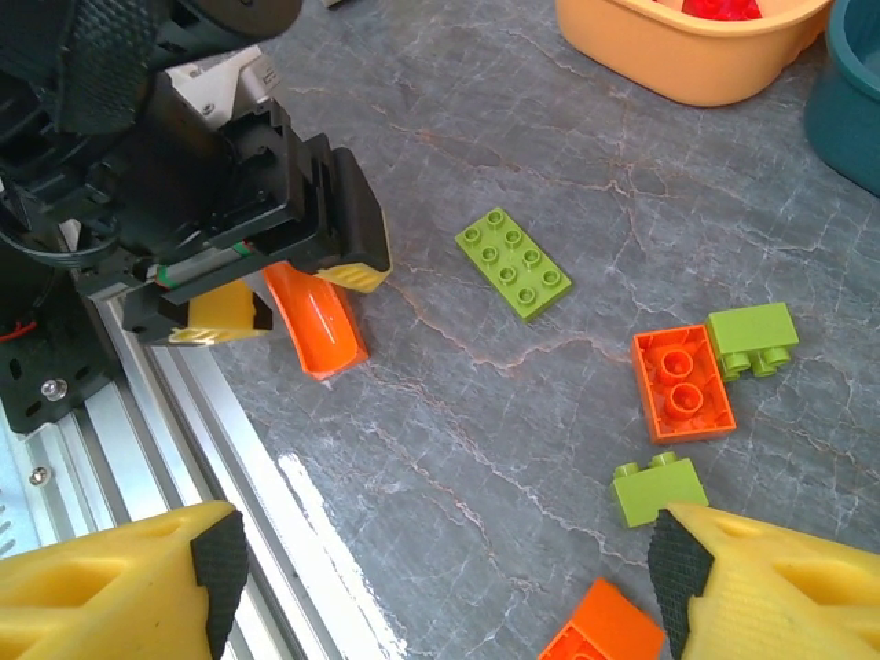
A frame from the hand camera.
**Question:** From the camera's view, does putting your hand on the left side of the flat green lego near (514, 263) and pushing move the flat green lego near (514, 263) toward the small green lego near (660, 490)?
**Answer:** yes

**Question:** Reading the picture as a north-up map, is the orange lego near (601, 635) further south than the flat green lego near (514, 263)?
**Answer:** yes

**Question:** In a left-right mirrored copy of the photo, which side of the small green lego near (660, 490) is the flat green lego near (514, 263) on, left or right?
**Answer:** right

**Question:** Looking from the bottom of the picture upward, is the orange lego near (601, 635) seen earlier than the small green lego near (660, 490)?
**Answer:** yes

